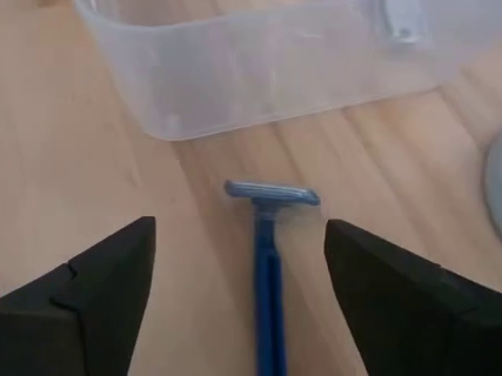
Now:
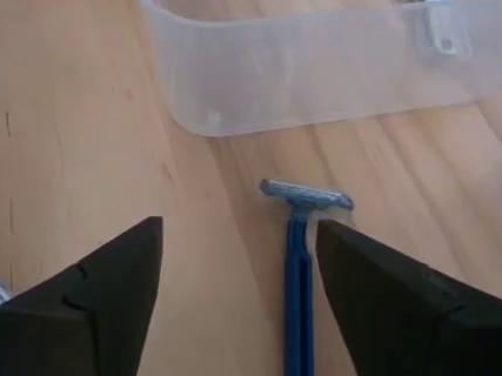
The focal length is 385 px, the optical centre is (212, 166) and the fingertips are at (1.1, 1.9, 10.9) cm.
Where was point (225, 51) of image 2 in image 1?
[183, 53]
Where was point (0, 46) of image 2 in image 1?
out of view
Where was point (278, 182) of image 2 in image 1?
[241, 183]
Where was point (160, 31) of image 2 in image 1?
[108, 41]
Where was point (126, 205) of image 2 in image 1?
[91, 216]
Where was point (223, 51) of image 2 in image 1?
[182, 53]
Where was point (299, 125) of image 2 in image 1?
[263, 123]
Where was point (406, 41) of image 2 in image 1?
[365, 32]
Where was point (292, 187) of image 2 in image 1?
[256, 186]
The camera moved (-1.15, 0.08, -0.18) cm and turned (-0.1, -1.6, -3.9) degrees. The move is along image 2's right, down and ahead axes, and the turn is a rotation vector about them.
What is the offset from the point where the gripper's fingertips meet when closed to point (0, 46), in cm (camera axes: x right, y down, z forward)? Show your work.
In image 1: out of view, so can't triangulate
Estimated depth ≈ 20.1 cm
Right of the camera ≈ -11.2 cm
Down from the camera ≈ -6.4 cm
From the fingertips = (right, down, depth) − fingertips = (-11.2, -6.4, 20.1) − (1.1, 1.9, 10.9) = (-12.3, -8.3, 9.2) cm
Is that point where the fingertips would close? no
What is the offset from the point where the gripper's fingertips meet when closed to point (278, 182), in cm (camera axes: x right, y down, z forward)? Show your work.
In image 1: (241, 183)
Lens distortion: small
With the camera's turn undone = (241, 183) rotated by (0.1, 1.6, 3.9) degrees = (251, 185)
Shift in x = 251 − 278 = -27 px
Pixels from centre = 251 − 212 = 39 px
Depth = (focal length × move right − pixels from centre × move ahead) / shift = (385 × (-1.15) − 39 × (-0.18)) / (-27) = (-442.75 − (-7.02)) / (-27) = -435.73 / (-27) = 16.1 cm
Right of the camera = (x − centre x) × depth / focal length = (278 − 212) × 16.1 / 385 = 2.8 cm
Down from the camera = (y − centre y) × depth / focal length = (182 − 166) × 16.1 / 385 = 0.7 cm
From the fingertips = (right, down, depth) − fingertips = (2.8, 0.7, 16.1) − (1.1, 1.9, 10.9) = (1.7, -1.2, 5.2) cm
Is that point where the fingertips would close? no
